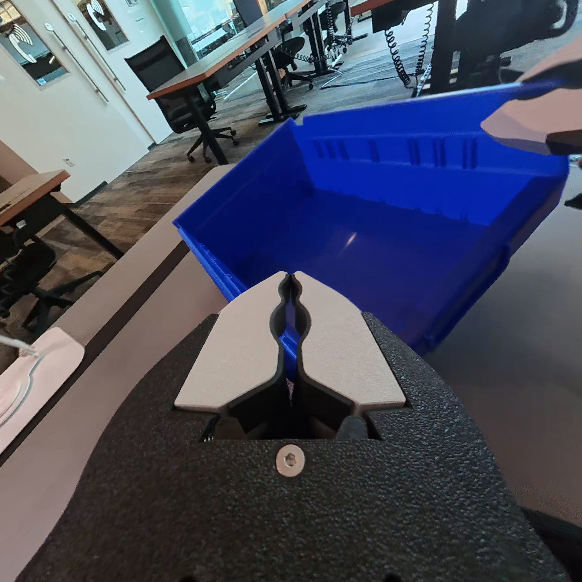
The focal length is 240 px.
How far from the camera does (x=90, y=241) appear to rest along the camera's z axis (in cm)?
262.9

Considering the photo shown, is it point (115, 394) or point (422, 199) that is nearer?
point (422, 199)

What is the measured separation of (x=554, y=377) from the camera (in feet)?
0.560

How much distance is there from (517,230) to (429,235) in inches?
3.77

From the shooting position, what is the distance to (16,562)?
22.0cm

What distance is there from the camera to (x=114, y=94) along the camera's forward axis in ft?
11.948

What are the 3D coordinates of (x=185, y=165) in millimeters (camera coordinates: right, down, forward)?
(-1320, -1579, 3069)

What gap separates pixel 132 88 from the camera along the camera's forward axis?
3.807 m

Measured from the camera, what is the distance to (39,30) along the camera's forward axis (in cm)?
294.8

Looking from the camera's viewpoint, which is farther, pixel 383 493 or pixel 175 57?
pixel 175 57

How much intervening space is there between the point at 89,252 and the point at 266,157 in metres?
2.924

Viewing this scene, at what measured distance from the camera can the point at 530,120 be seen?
0.130 meters

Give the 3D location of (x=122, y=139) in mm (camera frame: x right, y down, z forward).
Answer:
(-2651, -2393, 3851)

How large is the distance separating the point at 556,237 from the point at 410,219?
129 millimetres

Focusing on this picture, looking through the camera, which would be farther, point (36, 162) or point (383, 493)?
point (36, 162)

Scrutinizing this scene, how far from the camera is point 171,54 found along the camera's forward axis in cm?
215.8

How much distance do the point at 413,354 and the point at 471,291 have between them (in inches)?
3.95

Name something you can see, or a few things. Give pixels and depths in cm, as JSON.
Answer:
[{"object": "empty blue plastic bin", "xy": [362, 252], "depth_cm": 26.6}, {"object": "grey table", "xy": [503, 362], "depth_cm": 18.6}]
